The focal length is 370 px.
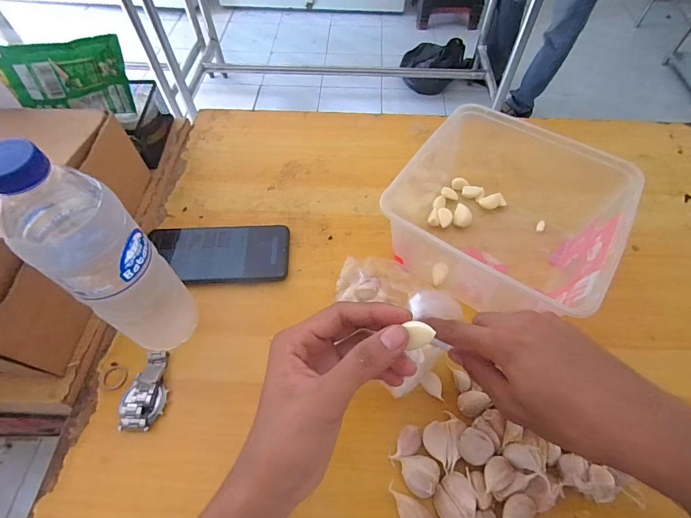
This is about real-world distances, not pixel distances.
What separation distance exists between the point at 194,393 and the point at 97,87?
37.1 cm

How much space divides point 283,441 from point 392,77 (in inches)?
72.49

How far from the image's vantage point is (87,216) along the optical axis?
224 mm

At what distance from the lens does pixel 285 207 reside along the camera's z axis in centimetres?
46.4

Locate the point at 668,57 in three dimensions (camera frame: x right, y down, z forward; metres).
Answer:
(1.556, -0.970, 1.711)

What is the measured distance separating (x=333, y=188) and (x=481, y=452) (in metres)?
0.333

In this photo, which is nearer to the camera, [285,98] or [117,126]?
[117,126]

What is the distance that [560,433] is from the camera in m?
0.225

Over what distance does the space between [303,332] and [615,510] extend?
29.6 cm

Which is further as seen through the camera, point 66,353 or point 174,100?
point 174,100

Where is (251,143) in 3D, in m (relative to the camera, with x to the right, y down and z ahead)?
(-0.134, -0.166, 0.520)

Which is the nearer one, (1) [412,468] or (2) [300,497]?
(2) [300,497]

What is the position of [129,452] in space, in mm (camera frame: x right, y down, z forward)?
(-185, 165, 323)

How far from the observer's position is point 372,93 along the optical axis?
5.689ft

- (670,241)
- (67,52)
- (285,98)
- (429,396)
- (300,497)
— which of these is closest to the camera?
(300,497)

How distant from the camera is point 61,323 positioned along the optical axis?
334 millimetres

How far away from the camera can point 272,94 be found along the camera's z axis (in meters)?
1.758

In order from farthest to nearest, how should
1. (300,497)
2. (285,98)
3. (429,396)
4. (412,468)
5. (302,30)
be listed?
(302,30) > (285,98) > (429,396) > (412,468) > (300,497)

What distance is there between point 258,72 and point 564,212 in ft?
5.858

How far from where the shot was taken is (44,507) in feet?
0.993

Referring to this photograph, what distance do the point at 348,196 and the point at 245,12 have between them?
230.3 centimetres

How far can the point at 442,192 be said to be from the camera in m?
0.465

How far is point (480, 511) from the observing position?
28.8cm
